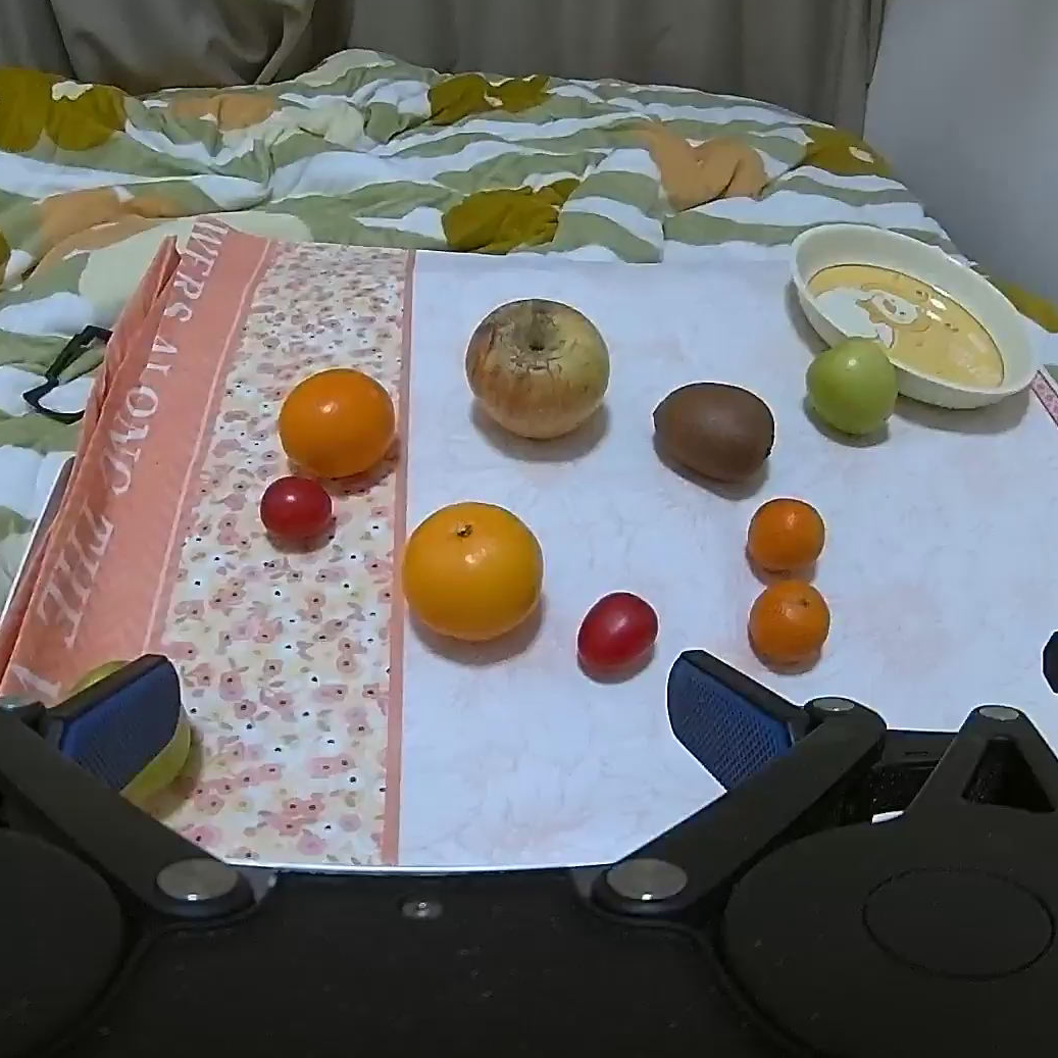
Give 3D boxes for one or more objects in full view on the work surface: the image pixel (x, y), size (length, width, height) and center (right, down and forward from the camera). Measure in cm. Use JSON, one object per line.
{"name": "orange fruit", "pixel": [789, 622], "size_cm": [3.4, 2.9, 2.7], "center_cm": [11.3, 4.5, 32.2]}
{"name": "orange fruit", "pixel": [471, 571], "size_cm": [5.4, 4.6, 4.6], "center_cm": [-2.4, 2.5, 31.4]}
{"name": "red cherry tomato", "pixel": [620, 627], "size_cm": [3.0, 2.6, 2.3], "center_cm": [3.7, 4.6, 31.7]}
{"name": "orange fruit", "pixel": [786, 535], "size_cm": [3.6, 2.5, 3.1], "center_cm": [12.1, 0.8, 34.9]}
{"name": "red cherry tomato", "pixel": [292, 507], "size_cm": [3.0, 2.3, 2.4], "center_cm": [-10.8, -0.5, 34.6]}
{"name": "brown kiwi", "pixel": [720, 432], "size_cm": [6.0, 4.2, 3.8], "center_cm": [9.5, -4.6, 38.7]}
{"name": "orange fruit", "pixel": [340, 422], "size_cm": [5.4, 4.1, 4.2], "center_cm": [-9.4, -4.7, 36.9]}

